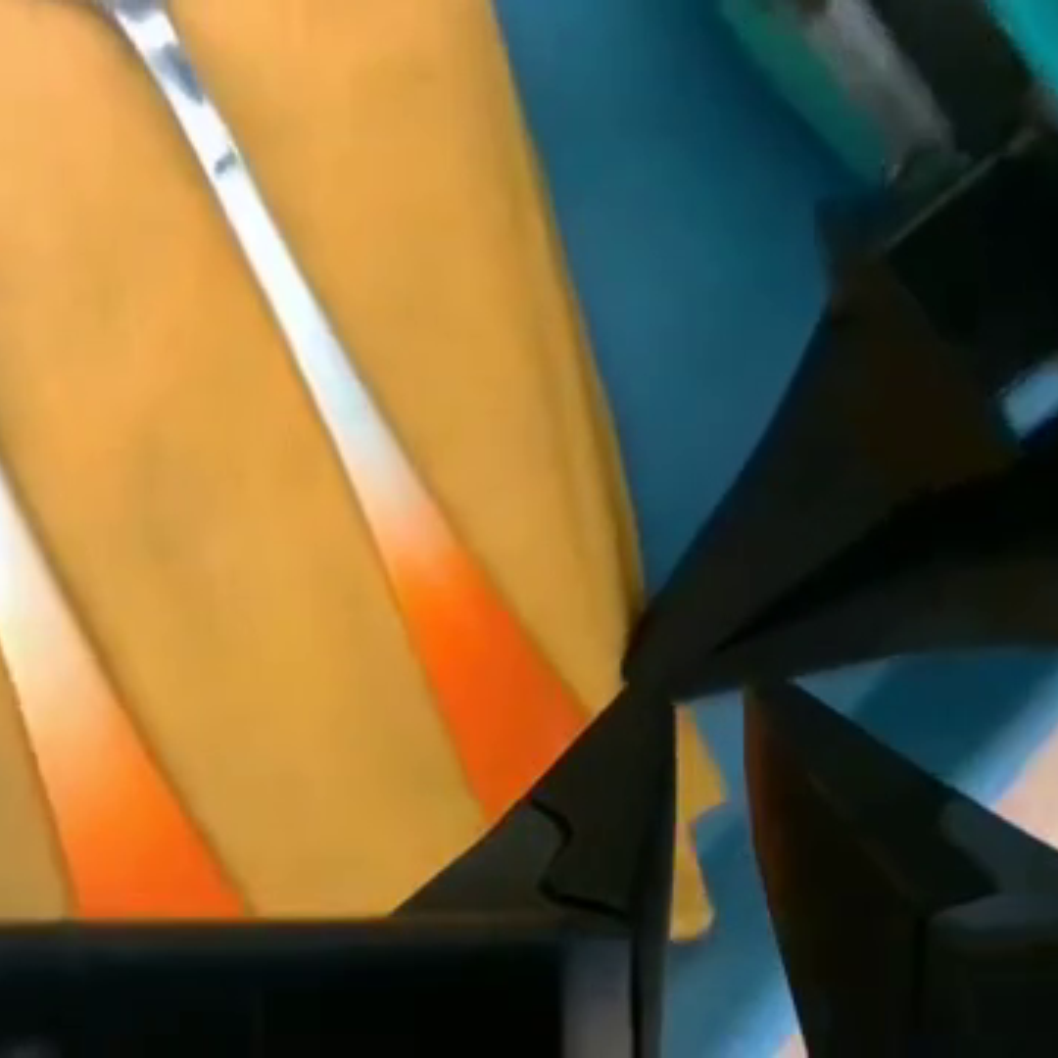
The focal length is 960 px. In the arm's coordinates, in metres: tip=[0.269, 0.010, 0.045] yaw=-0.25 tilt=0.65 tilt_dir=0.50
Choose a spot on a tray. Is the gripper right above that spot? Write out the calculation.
Tray: at (680, 265)
Going straight down, the gripper lands at: (542, 680)
Offset right in the image ≈ 0.025 m
Offset up in the image ≈ 0.070 m
Image right, in the arm's axes = (cos(yaw), sin(yaw)) = (cos(-0.25), sin(-0.25)) = (0.969, -0.247)
Image up, in the arm's axes = (-sin(yaw), cos(yaw)) = (0.247, 0.969)
Move = offset right · image right + offset up · image up = 0.025 · (0.969, -0.247) + 0.070 · (0.247, 0.969) = (0.042, 0.062) m
Target = tip + move = (0.269, 0.010) + (0.042, 0.062) = (0.311, 0.072) m
Length of the move = √(0.042² + 0.062²) = 0.075 m
Lined up (within 0.02 m)? 0.075 ≥ 0.02, so no
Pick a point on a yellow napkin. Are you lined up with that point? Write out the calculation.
Yellow napkin: at (13, 442)
Going straight down, the gripper lands at: (542, 680)
Offset right in the image ≈ -0.072 m
Offset up in the image ≈ 0.033 m
Image right, in the arm's axes = (cos(yaw), sin(yaw)) = (cos(-0.25), sin(-0.25)) = (0.969, -0.247)
Image up, in the arm's axes = (-sin(yaw), cos(yaw)) = (0.247, 0.969)
Move = offset right · image right + offset up · image up = -0.072 · (0.969, -0.247) + 0.033 · (0.247, 0.969) = (-0.062, 0.050) m
Target = tip + move = (0.269, 0.010) + (-0.062, 0.050) = (0.207, 0.060) m
Length of the move = √((-0.062)² + 0.050²) = 0.080 m
Lined up (within 0.02 m)? 0.080 ≥ 0.02, so no
